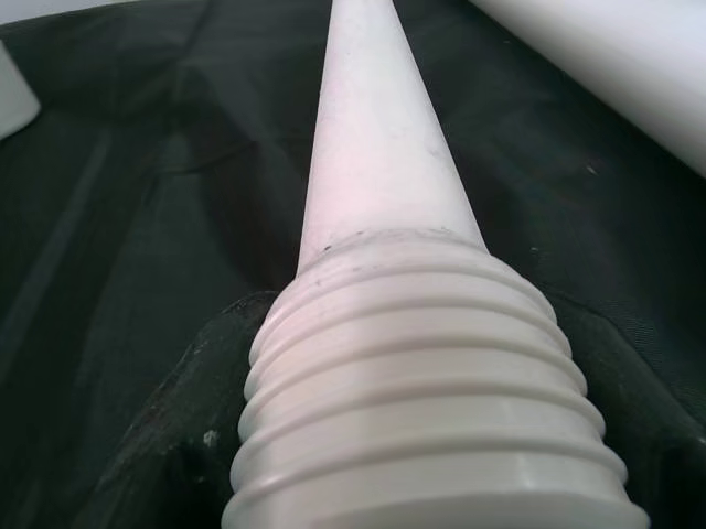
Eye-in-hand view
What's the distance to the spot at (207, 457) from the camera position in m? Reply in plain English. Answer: Looks like 0.059 m.
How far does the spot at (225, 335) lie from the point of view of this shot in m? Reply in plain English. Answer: The camera is 0.071 m from the spot at (225, 335).
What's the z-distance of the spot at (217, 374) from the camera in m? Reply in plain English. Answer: The camera is 0.064 m from the spot at (217, 374).
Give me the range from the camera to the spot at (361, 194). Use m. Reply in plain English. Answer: The camera is 0.083 m from the spot at (361, 194).
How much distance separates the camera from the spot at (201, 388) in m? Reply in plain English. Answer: Close to 0.062 m.
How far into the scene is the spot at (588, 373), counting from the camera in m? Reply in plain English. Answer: About 0.064 m from the camera.
